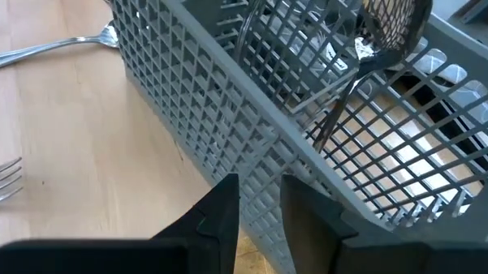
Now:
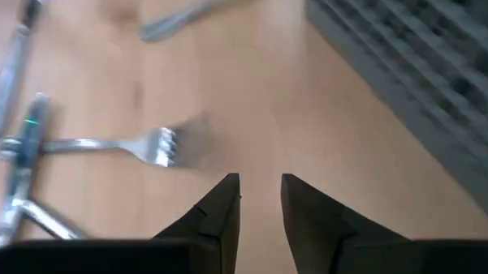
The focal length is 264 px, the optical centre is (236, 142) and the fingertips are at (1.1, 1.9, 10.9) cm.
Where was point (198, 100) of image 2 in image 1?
[18, 148]
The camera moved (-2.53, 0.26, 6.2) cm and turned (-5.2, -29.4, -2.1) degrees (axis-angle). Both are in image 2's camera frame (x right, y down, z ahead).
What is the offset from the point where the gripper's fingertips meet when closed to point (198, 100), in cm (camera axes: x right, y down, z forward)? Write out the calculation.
Same point in image 1: (18, 148)
Lens distortion: too large to triangulate
Depth by eye ~ 19.7 cm
Right of the camera = (x - centre x) * depth / focal length = (198 - 236) * 19.7 / 264 = -2.8 cm
Down from the camera = (y - centre y) * depth / focal length = (100 - 142) * 19.7 / 264 = -3.1 cm
From the fingertips = (right, down, depth) - fingertips = (-2.8, -3.1, 19.7) - (1.1, 1.9, 10.9) = (-3.9, -5.0, 8.8) cm
Between the fingers? no
